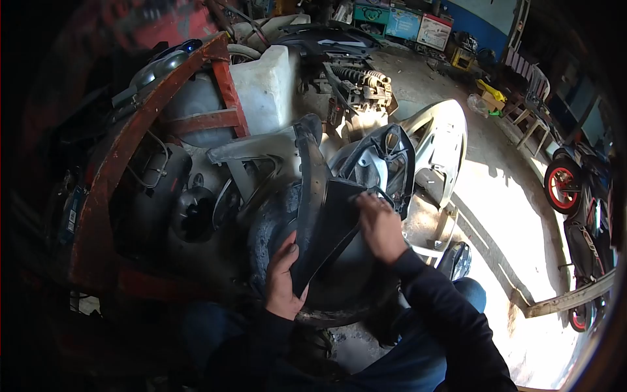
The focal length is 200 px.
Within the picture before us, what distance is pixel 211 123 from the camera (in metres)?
0.777

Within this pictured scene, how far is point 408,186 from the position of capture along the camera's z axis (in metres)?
0.740

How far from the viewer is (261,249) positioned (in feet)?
1.925

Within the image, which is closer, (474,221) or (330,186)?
(330,186)

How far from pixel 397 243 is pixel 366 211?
0.272 feet

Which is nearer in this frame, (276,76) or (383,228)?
(383,228)

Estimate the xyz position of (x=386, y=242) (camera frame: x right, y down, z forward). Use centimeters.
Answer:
(12.2, 7.0, 33.2)

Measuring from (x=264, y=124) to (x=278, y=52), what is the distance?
0.364 metres

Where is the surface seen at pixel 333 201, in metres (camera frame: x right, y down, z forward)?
(0.033, -0.002, 0.408)

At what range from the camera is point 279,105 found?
81.5cm

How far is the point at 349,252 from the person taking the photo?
23.16 inches

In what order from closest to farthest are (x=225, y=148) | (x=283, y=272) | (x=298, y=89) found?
(x=283, y=272) → (x=225, y=148) → (x=298, y=89)

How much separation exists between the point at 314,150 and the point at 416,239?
0.648 m

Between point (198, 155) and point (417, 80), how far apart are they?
1.828 m

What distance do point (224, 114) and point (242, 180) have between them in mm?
337

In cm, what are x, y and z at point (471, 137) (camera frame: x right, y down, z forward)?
(117.2, -49.7, 113.8)

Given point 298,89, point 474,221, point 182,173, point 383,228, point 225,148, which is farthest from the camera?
point 298,89

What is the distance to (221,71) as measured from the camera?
57.2cm

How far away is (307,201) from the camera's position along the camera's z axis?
14.83 inches

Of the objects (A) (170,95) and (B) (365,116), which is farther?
(B) (365,116)

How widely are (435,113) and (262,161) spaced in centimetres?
65.7

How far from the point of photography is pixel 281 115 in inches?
35.07

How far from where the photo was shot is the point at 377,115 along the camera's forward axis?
697 mm
